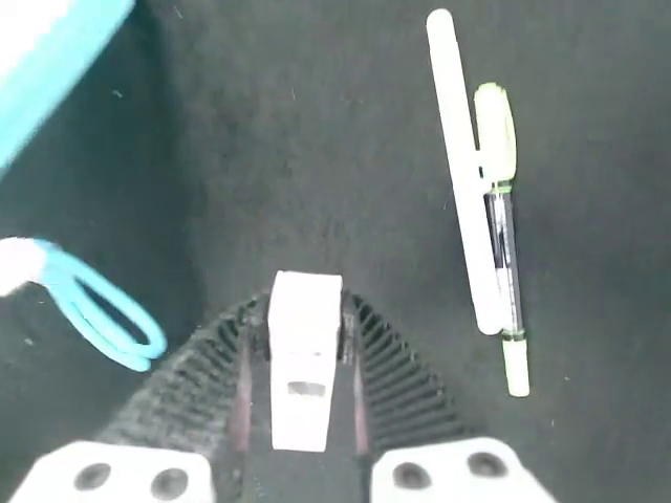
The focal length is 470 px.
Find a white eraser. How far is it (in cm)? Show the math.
Location: (304, 311)
Opposite edges: (271, 360), (336, 362)
Span in the image = sqrt((336 - 271)^2 + (362 - 360)^2) = 65 px
Actual span ≈ 1.7 cm
Distance from the camera = focal length * actual span / span in the image = 470 * 1.7 / 65 = 12.3 cm
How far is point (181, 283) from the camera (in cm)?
22.4
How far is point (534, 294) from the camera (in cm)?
22.4
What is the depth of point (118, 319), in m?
0.226
